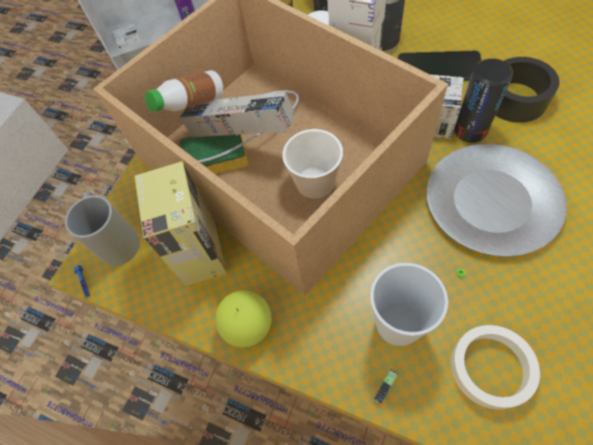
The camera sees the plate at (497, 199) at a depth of 69 centimetres.
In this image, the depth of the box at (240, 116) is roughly 68 centimetres.
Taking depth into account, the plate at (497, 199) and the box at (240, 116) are 41 centimetres apart.
